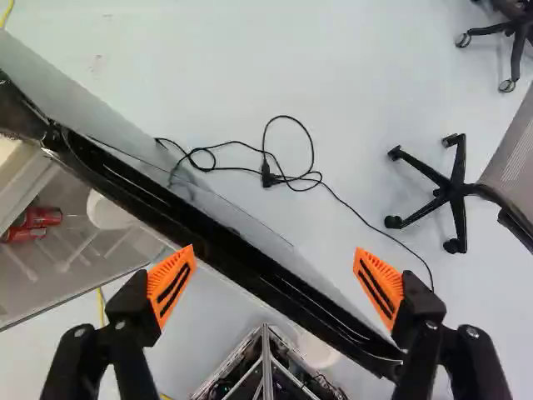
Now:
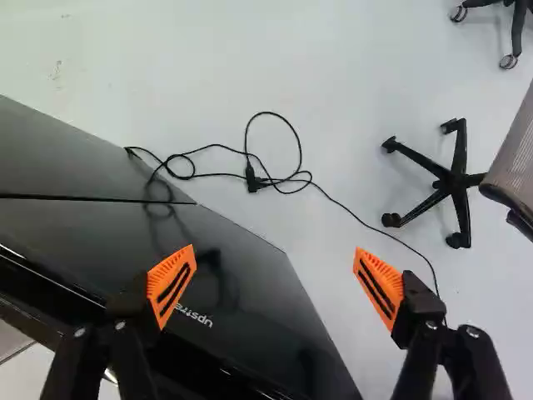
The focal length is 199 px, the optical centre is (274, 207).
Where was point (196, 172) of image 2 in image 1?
[216, 165]
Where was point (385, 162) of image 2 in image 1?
[389, 168]
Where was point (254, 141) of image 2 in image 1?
[271, 141]
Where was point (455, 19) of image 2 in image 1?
[460, 45]
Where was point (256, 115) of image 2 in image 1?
[274, 118]
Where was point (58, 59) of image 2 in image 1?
[98, 54]
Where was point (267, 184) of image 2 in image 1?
[281, 181]
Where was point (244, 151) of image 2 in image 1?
[261, 149]
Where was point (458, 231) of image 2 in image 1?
[455, 237]
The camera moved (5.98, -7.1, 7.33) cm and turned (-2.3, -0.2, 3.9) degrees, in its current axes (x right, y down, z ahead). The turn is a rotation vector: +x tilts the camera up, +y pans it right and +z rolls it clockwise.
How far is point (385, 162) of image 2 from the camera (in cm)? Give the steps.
In image 1: (389, 168)
Lens distortion: small
Corrected for the turn = (389, 168) rotated by (2.3, 0.2, -3.9) degrees = (388, 152)
Parallax in y = 152 − 162 = -10 px
Pixels from centre = 152 − 207 = -55 px
Depth = (focal length × move down − pixels from centre × move ahead) / parallax = (199 × (-7.1) − (-55) × 7.33) / (-10) = (-1412.9 − (-403.15)) / (-10) = -1009.75 / (-10) = 101.0 cm
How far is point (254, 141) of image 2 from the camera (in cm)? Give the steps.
In image 1: (271, 141)
Lens distortion: small
Corrected for the turn = (271, 141) rotated by (2.3, 0.2, -3.9) degrees = (267, 132)
Parallax in x = 267 − 254 = 13 px
Pixels from centre = 267 − 274 = -7 px
Depth = (focal length × move right − pixels from centre × move ahead) / parallax = (199 × 5.98 − (-7) × 7.33) / 13 = (1190.02 − (-51.31)) / 13 = 1241.33 / 13 = 95.5 cm
